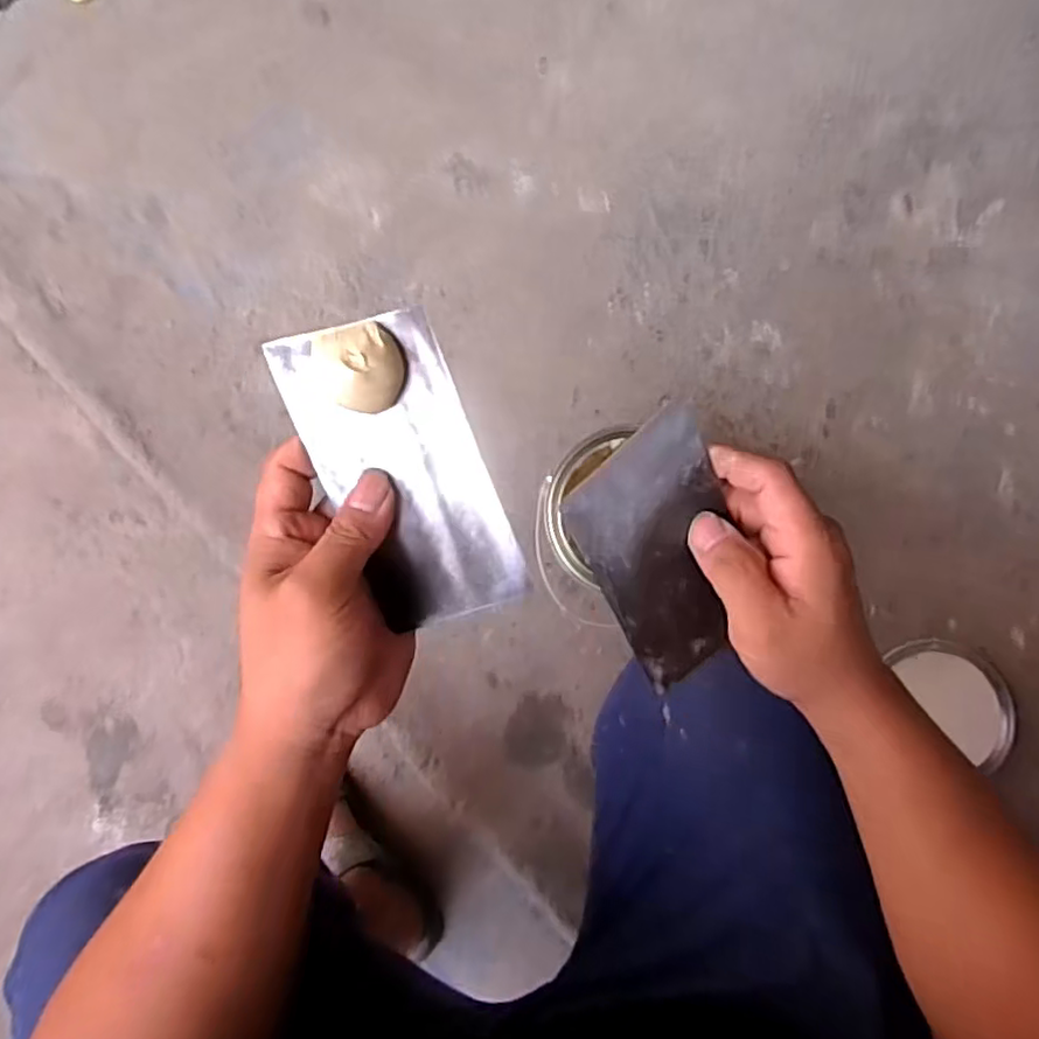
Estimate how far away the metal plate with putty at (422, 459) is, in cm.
31.4
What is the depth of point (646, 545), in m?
0.344
